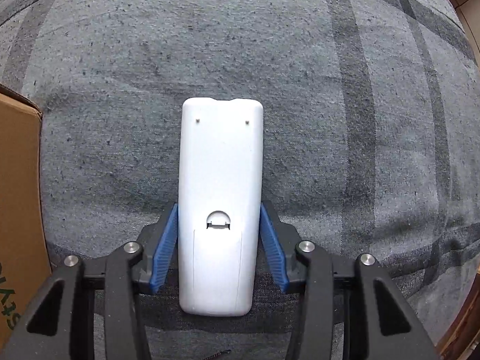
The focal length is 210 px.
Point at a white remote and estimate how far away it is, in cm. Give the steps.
Location: (222, 134)
Edge pixels: (178, 205), (259, 208)
Span in pixels = sqrt((259 - 178)^2 + (208 - 205)^2) = 81 px
True span: about 4.2 cm
Depth = focal length * true span / span in pixels = 210 * 4.2 / 81 = 10.9 cm
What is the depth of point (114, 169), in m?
0.117
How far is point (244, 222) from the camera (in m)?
0.104
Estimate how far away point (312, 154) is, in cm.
11.7
